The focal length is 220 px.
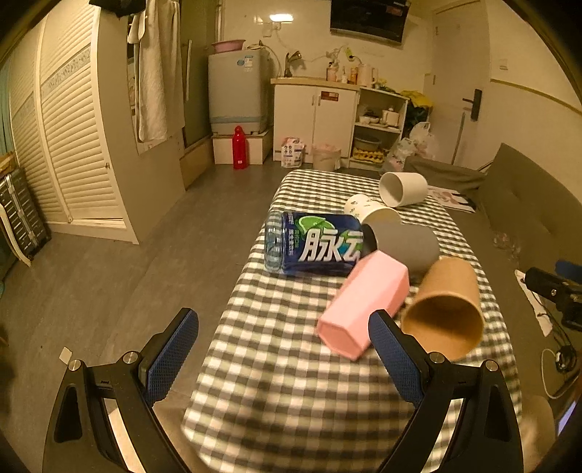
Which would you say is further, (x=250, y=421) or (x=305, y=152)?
(x=305, y=152)

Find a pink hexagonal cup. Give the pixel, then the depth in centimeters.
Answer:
(363, 302), 17.8 centimeters

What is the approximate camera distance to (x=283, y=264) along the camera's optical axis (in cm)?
24.4

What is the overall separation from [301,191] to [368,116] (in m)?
1.877

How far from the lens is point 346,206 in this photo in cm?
33.5

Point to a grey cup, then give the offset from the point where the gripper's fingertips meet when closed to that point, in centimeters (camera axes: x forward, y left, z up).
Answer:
[404,245], offset (9.2, -13.5, 3.9)

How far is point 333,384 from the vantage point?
0.169 meters

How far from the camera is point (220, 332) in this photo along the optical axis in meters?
0.207

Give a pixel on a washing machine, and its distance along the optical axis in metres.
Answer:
[236,91], 1.490 metres

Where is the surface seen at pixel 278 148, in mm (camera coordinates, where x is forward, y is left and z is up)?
(1921, 38, 923)

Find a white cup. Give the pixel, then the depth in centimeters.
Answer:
(404, 189), 37.0 centimeters

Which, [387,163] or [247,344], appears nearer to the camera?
[247,344]

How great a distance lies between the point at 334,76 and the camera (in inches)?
58.83

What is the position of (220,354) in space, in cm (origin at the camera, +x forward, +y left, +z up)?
(18.9, 5.8, -9.9)

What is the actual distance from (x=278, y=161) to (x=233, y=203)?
86.7 centimetres

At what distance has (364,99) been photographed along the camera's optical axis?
1660 millimetres

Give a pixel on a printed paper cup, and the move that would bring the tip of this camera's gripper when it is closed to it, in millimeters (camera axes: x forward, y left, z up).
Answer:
(367, 211), offset (143, -111, 84)

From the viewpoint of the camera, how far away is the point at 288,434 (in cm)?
13.4

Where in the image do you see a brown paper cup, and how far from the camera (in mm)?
[445, 307], 213 mm

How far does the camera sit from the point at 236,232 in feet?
3.792

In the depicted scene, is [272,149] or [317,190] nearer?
[317,190]

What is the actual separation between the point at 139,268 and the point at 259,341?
99.5 cm

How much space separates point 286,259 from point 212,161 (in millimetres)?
2005
